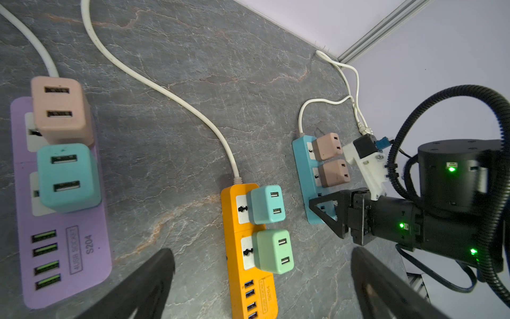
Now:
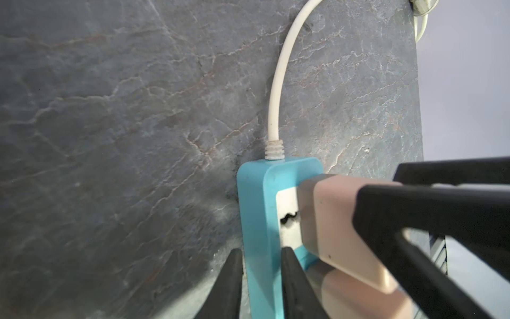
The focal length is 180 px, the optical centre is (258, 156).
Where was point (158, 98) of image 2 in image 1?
[285, 184]
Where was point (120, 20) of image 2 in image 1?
[277, 165]
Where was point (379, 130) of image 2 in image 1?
hidden
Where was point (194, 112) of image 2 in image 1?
[292, 188]
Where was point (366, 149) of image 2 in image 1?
hidden
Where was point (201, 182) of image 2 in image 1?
[295, 211]
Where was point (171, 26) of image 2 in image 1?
[286, 165]
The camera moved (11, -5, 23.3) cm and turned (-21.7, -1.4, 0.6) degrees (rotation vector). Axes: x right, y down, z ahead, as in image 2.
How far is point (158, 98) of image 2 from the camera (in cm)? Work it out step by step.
Match in image 1: (285, 184)
Lens distortion: small
Corrected for the turn = (285, 184) rotated by (21.7, 1.4, -0.6) degrees = (290, 115)
Disparity in x = 290 - 158 = 132 px
Pixels from centre = 290 - 258 = 32 px
Depth = (focal length * move right - pixels from centre * move ahead) / disparity = (180 * 11 - 32 * 23.3) / 132 = (1980 - 745.6) / 132 = 1234.4 / 132 = 9.4 cm
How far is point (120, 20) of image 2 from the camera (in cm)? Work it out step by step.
Match in image 1: (277, 165)
Lens distortion: small, but non-square pixels can throw off triangulation
Depth by eye ~ 8.6 cm
